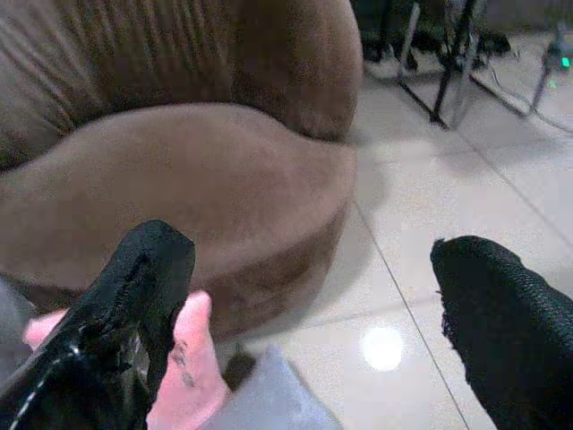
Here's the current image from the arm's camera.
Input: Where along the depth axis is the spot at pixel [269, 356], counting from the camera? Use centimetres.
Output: Depth: 69.9 centimetres.
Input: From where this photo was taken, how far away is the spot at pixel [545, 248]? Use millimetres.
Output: Roughly 1045 millimetres.
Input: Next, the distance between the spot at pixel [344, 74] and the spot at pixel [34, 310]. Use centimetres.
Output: Close to 71.3 centimetres.
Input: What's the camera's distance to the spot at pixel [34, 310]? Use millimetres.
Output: 647 millimetres from the camera.
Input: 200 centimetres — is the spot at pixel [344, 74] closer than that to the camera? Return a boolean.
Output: true
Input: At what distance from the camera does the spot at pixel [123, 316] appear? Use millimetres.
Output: It's roughly 62 millimetres from the lens.
